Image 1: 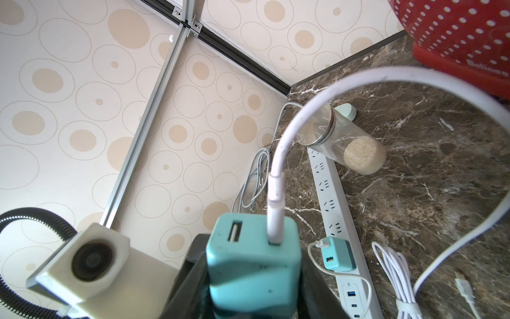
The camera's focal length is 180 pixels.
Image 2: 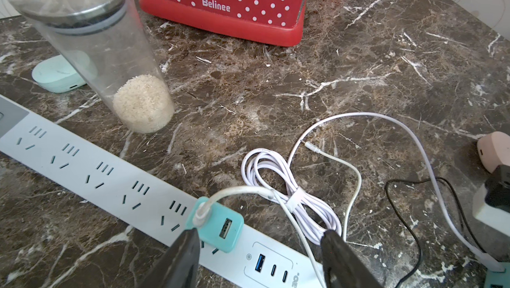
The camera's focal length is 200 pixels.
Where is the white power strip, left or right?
Left.
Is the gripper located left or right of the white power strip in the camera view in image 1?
Left.
